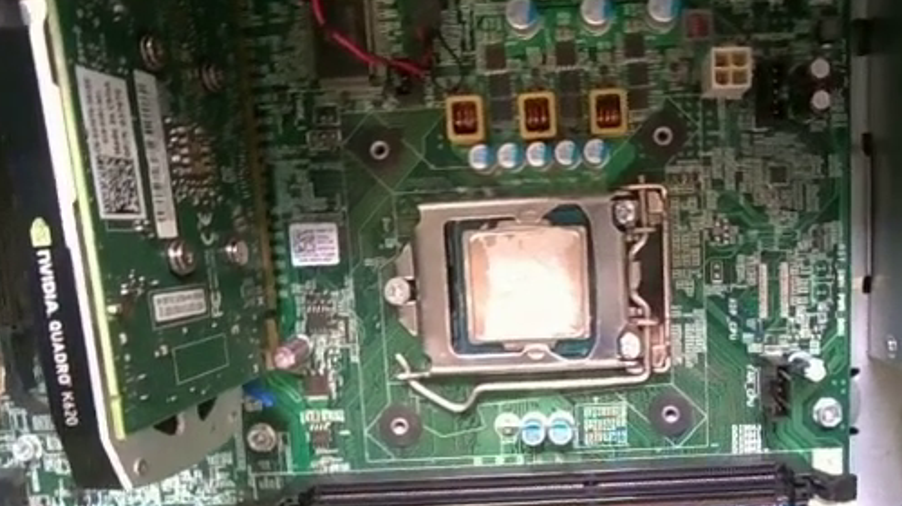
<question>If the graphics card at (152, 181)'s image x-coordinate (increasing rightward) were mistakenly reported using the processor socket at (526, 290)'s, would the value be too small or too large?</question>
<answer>too large</answer>
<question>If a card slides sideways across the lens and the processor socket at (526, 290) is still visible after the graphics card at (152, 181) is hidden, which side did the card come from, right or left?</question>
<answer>left</answer>
